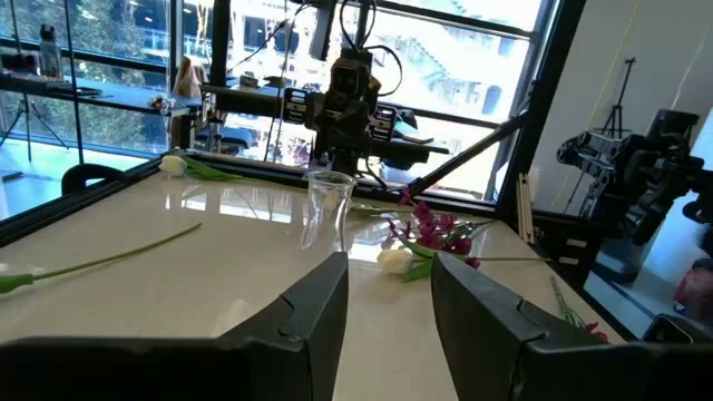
Q1. wrist cam: the green leaf at (419, 272) above or below the jaws' center line, how far
(Unit: centimetres)
A1. Looks like 19.1 centimeters down.

Q2. How far are you from the white tulip at (394, 261)? Measure from the fingertips. (Unit: centimetres)
A2. My estimate: 36.3 centimeters.

Q3. how far till the fingertips are even with the green leaf at (419, 272)
(Unit: centimetres)
A3. 31.9 centimeters from the fingertips.

Q4. The gripper needs to line up with the green leaf at (419, 272); what side-to-side move does that take (centimetres)?
A4. That's 6.7 centimeters right.

